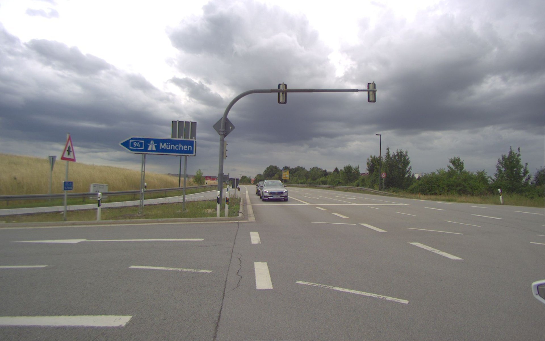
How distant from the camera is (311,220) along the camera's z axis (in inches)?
391

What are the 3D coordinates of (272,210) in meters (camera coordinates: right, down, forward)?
(-0.08, 1.64, 12.61)

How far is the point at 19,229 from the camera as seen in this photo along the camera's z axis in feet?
26.8

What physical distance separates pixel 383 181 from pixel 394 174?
9.12 ft

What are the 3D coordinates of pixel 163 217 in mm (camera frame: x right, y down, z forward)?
(-3984, 1540, 10044)

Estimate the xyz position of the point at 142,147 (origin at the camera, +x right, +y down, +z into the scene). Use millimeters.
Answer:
(-6261, -1155, 13207)

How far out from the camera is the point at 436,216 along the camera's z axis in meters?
11.0

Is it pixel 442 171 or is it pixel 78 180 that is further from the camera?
pixel 442 171

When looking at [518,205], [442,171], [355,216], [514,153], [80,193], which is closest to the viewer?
[355,216]

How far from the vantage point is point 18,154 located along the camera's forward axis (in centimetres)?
3814

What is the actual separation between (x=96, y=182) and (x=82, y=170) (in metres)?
10.4

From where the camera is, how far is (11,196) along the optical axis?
16988 millimetres

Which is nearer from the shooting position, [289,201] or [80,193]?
[289,201]

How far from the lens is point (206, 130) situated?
13.7 meters

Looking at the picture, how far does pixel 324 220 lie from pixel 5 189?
78.6ft

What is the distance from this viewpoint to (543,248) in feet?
20.2

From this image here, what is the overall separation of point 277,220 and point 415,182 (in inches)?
1150

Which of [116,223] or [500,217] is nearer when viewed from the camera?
[116,223]

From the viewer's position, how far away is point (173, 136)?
1339 cm

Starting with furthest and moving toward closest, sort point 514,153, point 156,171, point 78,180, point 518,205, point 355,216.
1. point 156,171
2. point 514,153
3. point 78,180
4. point 518,205
5. point 355,216

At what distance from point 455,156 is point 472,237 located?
97.0ft

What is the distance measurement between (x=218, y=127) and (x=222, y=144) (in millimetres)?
899

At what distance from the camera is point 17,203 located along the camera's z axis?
55.5 feet
